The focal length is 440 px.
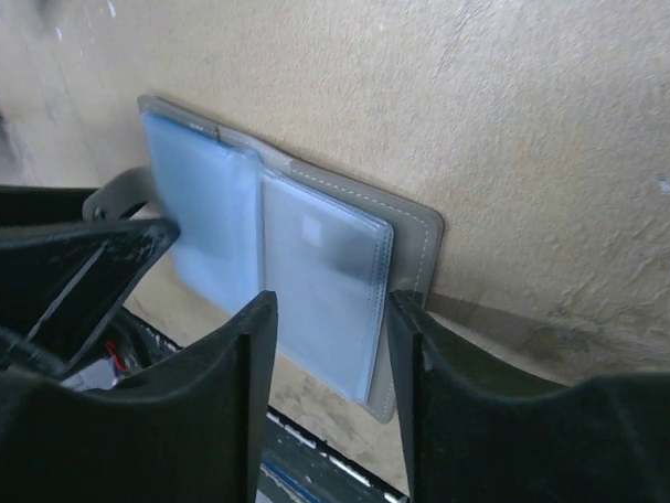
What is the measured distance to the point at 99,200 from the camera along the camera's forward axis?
23.5 cm

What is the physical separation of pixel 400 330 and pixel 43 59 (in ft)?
0.955

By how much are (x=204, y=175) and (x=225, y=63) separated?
4.7 cm

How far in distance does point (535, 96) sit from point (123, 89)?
20.5 centimetres

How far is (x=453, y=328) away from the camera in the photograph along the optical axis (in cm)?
14.6

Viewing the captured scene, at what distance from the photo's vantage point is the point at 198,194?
195mm

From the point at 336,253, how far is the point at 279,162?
0.131ft

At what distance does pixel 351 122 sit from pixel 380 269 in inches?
1.92

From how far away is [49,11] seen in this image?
9.38 inches

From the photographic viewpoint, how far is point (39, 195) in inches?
8.88

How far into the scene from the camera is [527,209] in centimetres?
11.1

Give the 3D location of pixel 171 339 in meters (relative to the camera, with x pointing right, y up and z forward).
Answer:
(-0.134, -0.072, 0.353)

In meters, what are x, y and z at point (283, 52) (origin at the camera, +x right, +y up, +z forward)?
(-0.017, 0.065, 0.141)

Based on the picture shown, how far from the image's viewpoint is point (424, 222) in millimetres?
132

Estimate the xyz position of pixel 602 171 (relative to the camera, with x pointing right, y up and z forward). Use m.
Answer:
(0.060, 0.018, 0.096)

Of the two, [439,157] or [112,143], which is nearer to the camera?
[439,157]

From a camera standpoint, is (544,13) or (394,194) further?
(394,194)

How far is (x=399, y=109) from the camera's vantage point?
12.2 centimetres

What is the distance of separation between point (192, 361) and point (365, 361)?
0.101 meters

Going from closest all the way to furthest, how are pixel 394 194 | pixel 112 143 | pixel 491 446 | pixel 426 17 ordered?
pixel 491 446, pixel 426 17, pixel 394 194, pixel 112 143

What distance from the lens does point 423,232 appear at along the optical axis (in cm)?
13.4

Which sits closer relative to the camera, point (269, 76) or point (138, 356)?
point (269, 76)

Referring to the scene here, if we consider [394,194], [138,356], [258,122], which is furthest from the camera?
[138,356]
